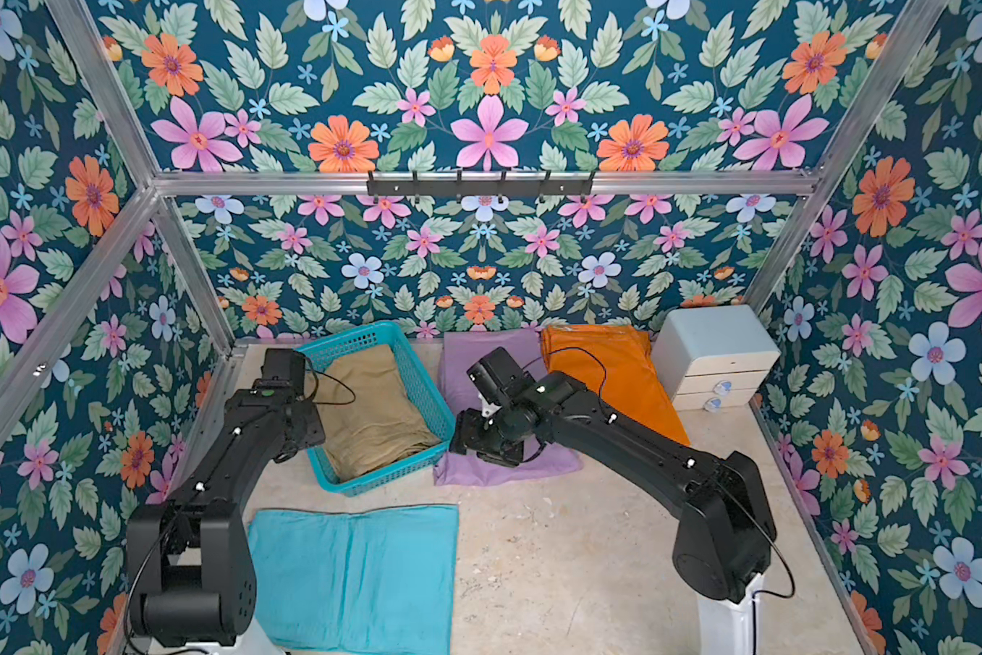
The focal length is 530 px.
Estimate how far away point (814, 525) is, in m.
0.99
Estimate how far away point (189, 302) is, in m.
1.13
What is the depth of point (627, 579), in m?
0.89
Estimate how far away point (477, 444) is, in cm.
79.2
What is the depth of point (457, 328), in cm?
123.7
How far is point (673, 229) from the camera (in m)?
1.05
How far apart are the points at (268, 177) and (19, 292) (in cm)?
43.1
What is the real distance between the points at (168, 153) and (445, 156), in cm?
48.4
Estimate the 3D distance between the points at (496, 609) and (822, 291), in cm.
82.3
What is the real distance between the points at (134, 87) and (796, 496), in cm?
137.4
